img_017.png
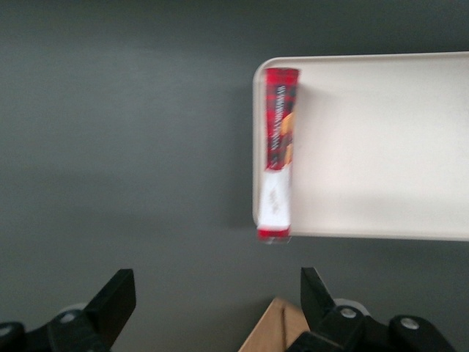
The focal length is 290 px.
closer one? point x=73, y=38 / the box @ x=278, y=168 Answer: the box @ x=278, y=168
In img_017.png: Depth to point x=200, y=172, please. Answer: 0.465 metres
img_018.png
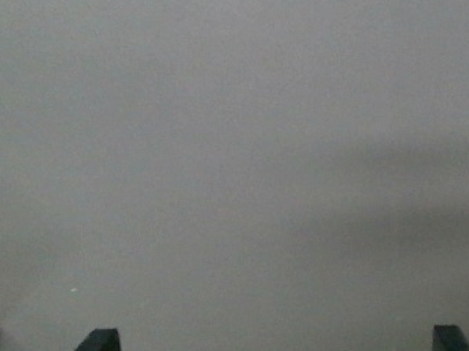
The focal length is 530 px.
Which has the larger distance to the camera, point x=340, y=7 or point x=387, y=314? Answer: point x=387, y=314
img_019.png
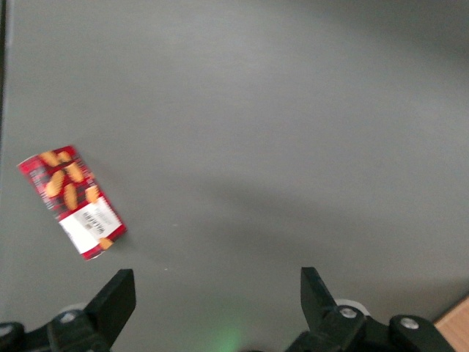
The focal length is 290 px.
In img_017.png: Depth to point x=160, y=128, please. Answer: 0.460 metres
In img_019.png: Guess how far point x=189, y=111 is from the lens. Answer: 0.556 metres
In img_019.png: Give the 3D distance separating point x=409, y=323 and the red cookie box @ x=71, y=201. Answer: 0.575 metres
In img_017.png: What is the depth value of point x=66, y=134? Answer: 0.481 metres
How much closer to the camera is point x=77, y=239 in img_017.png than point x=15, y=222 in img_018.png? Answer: 0.137 metres
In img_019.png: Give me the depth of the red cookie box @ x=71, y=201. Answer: 0.535 metres
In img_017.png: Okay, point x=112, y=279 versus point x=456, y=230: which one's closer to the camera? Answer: point x=112, y=279
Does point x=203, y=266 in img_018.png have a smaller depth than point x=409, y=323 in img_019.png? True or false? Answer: false
